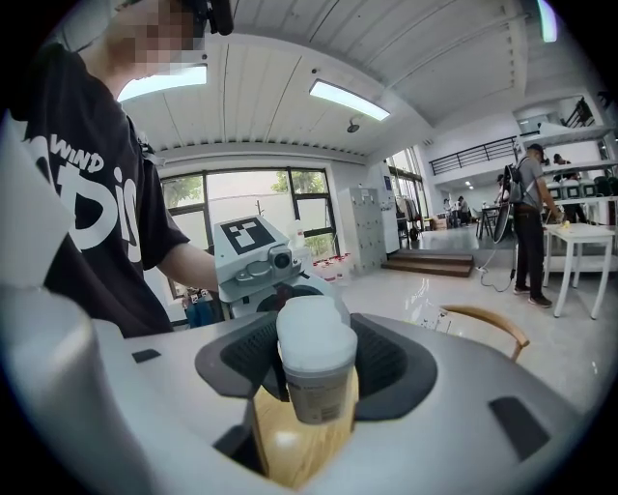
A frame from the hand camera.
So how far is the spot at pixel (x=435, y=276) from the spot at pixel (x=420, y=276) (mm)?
274 mm
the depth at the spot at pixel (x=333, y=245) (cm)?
363.7 cm
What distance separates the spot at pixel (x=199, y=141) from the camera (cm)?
176.3 cm
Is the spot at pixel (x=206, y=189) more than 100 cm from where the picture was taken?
Yes
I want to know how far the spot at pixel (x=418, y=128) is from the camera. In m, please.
2.131 m
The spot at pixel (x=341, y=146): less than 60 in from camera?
No
